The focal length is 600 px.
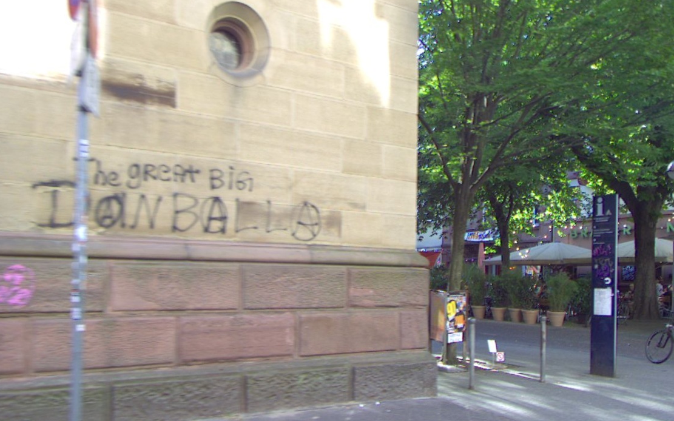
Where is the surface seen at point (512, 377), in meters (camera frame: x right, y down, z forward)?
(2.57, 2.37, 8.89)

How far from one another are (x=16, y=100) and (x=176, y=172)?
1.54 m

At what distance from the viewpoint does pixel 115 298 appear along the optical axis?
17.4ft

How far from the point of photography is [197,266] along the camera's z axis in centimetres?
577

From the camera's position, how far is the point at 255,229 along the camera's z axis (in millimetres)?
6333

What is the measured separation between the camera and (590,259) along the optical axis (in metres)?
10.1

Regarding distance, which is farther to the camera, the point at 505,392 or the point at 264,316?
the point at 505,392

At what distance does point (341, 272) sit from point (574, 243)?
30.8 metres

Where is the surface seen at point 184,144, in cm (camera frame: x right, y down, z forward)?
(-152, -64, 595)

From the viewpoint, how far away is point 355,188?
7.15m

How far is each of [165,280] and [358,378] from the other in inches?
99.0

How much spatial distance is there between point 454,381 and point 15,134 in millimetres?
6238

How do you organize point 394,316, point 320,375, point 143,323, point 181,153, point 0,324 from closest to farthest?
point 0,324
point 143,323
point 181,153
point 320,375
point 394,316

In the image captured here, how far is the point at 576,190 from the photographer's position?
103 ft

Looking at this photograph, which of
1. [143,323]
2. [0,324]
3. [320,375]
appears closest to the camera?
[0,324]

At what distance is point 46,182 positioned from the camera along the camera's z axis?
5150 millimetres

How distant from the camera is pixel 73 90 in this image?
10.9 ft

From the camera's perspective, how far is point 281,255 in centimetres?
636

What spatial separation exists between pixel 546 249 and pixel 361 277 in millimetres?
27953

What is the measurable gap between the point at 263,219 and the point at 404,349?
2343 millimetres

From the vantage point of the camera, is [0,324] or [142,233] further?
[142,233]

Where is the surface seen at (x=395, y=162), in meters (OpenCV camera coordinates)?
(0.70, -0.55, 7.54)

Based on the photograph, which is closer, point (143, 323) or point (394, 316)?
point (143, 323)
